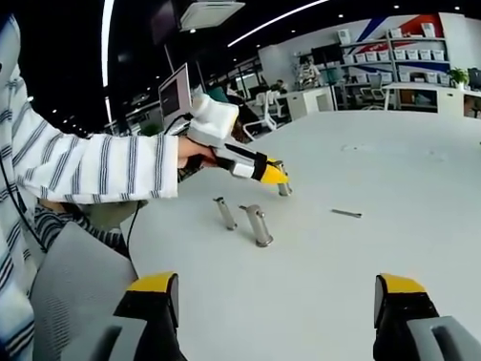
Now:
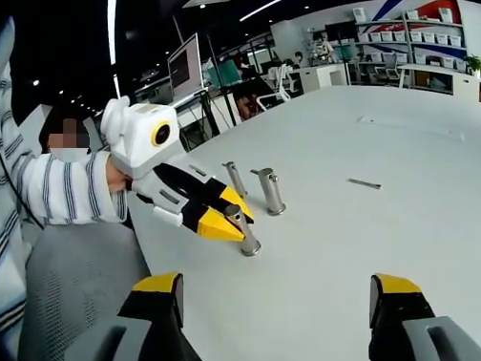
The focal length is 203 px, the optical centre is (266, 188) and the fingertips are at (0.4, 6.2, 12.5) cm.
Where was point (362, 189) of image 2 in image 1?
[344, 219]
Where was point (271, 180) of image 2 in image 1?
[258, 215]
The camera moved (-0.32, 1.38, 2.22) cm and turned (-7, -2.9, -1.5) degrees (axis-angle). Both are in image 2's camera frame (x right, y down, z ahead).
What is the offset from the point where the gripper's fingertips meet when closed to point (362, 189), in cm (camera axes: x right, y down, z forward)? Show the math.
Match in image 1: (344, 219)
Lens distortion: small
Corrected for the turn = (344, 219) rotated by (7, 2.9, 1.5) degrees = (355, 197)
Parallax in y = 197 − 189 = 8 px, too small to triangulate
Depth by eye ≈ 27.1 cm
Right of the camera ≈ 13.8 cm
Down from the camera ≈ 0.2 cm
Offset = (right, down, depth) − fingertips = (13.8, 0.2, 27.1) − (0.4, 6.2, 12.5) = (13.4, -6.0, 14.6) cm
If I closed now, would that point be between the fingertips? no
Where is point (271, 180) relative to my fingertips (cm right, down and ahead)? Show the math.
Match in image 1: (258, 215)
Lens distortion: too large to triangulate
Depth by eye ≈ 24.8 cm
Right of the camera = (x − centre x) × depth ÷ focal length = (271 − 266) × 24.8 ÷ 203 = 0.6 cm
Down from the camera = (y − centre y) × depth ÷ focal length = (180 − 188) × 24.8 ÷ 203 = -1.0 cm
Offset = (right, down, depth) − fingertips = (0.6, -1.0, 24.8) − (0.4, 6.2, 12.5) = (0.2, -7.2, 12.3) cm
If I closed now, would that point be between the fingertips? no
